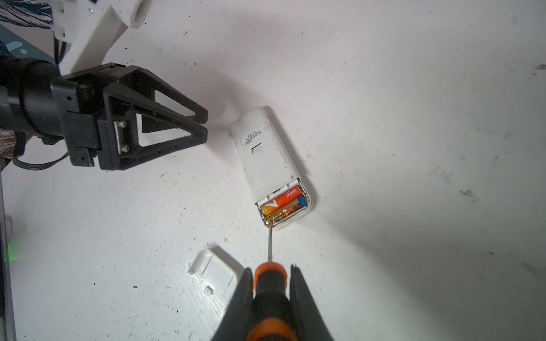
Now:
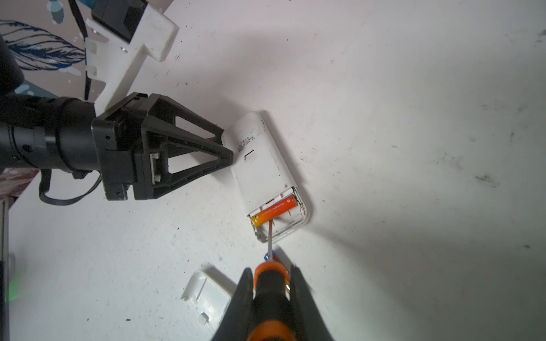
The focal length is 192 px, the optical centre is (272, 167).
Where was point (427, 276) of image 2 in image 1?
[408, 270]
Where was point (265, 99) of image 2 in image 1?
[276, 92]
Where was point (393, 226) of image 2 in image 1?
[384, 226]
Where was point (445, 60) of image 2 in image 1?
[450, 79]
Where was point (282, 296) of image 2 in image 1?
on the gripper
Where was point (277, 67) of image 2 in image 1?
[290, 60]
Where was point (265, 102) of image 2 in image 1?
[276, 95]
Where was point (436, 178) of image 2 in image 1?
[427, 188]
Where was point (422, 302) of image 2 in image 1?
[401, 290]
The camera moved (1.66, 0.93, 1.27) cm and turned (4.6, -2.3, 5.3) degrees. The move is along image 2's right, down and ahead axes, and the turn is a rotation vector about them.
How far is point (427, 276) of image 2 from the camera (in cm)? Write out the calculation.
Match in image 1: (408, 270)
Lens distortion: small, but non-square pixels can throw off triangulation
Depth by eye ≈ 12.4 cm
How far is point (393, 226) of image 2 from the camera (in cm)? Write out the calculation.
Match in image 1: (384, 226)
Lens distortion: small
Without the rotation = (384, 226) rotated by (-4.6, 2.3, -5.3) degrees = (404, 233)
Parallax in x = 404 − 393 = 11 px
Pixels from centre = 404 − 272 = 132 px
Depth = (focal length × move right − pixels from centre × move ahead) ÷ parallax = (192 × 1.66 − 132 × 1.27) ÷ 11 = (318.72 − 167.64) ÷ 11 = 151.08 ÷ 11 = 13.7 cm
